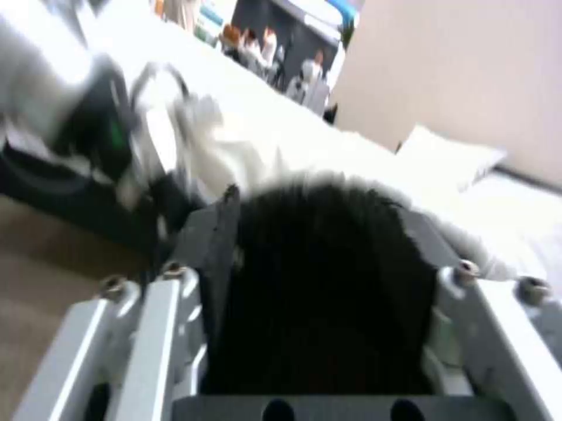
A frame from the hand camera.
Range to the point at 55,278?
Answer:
Around 29 inches
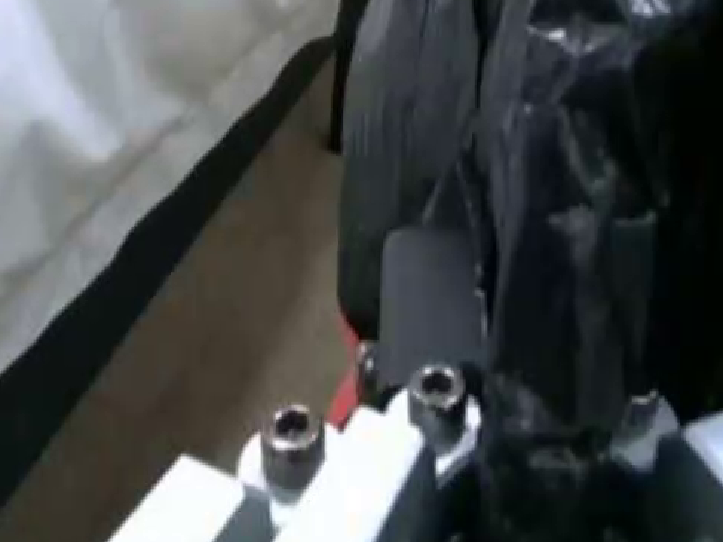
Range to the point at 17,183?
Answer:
Around 12 inches
